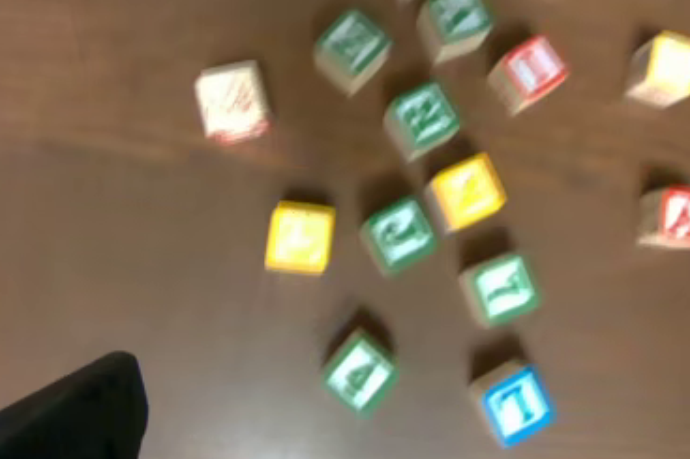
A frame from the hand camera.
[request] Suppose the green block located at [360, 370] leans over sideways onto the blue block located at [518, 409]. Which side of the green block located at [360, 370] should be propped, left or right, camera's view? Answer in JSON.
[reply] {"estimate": "right"}
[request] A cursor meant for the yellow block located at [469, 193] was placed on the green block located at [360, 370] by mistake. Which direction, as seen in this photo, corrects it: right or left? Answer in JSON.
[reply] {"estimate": "right"}
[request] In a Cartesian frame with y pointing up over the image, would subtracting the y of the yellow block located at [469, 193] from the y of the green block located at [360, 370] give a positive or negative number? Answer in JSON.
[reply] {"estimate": "negative"}
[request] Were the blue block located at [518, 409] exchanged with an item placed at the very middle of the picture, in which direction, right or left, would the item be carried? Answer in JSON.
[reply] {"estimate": "right"}
